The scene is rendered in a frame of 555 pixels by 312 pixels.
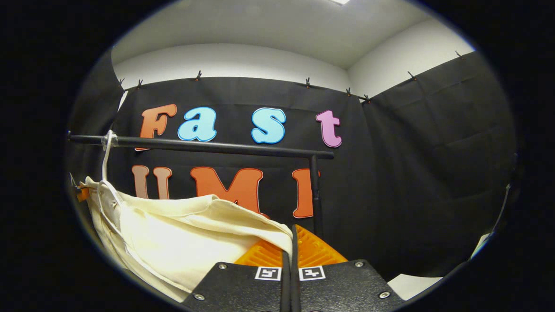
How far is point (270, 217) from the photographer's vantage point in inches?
27.20

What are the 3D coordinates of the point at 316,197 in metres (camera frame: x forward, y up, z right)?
(0.276, -0.090, 0.074)

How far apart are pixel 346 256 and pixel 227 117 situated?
1.213m

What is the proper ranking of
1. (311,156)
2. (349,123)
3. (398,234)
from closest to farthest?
(311,156) → (398,234) → (349,123)

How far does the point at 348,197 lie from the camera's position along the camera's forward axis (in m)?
0.812

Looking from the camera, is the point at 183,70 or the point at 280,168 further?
the point at 183,70

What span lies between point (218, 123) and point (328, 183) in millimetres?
733

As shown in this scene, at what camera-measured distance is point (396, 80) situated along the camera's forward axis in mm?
1204

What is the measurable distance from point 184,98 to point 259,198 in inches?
33.67

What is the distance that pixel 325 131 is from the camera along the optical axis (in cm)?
91.0

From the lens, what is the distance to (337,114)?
1013mm

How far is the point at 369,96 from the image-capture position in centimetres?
127.9

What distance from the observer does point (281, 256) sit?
8.4 centimetres

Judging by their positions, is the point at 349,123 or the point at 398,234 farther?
the point at 349,123

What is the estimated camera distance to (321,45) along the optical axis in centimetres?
168.2

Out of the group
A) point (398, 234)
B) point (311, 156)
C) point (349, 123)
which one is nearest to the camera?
point (311, 156)

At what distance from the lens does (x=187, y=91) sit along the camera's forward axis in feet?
2.693

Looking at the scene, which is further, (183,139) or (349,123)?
(349,123)

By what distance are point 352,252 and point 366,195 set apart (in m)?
0.448

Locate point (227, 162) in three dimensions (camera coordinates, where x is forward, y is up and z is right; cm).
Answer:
(72.9, -3.9, -24.8)

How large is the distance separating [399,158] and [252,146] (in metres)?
1.017

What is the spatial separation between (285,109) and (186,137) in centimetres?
61.5

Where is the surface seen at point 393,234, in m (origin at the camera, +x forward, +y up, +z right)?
(0.658, -0.607, 0.763)
